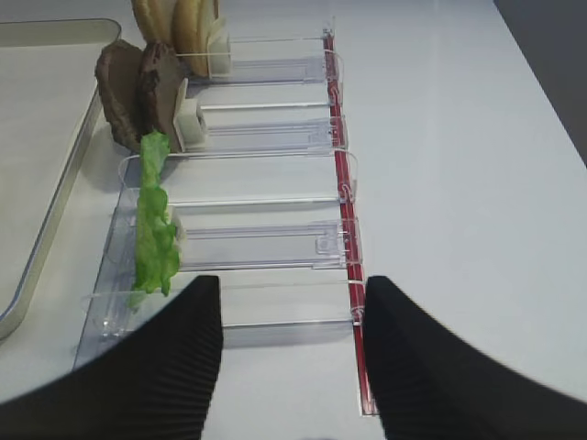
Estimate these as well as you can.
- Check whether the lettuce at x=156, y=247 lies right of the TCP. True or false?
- false
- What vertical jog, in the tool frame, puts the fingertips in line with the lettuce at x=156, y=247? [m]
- Go 0.044m down.
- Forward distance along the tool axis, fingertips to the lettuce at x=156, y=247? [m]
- Close to 0.118m.
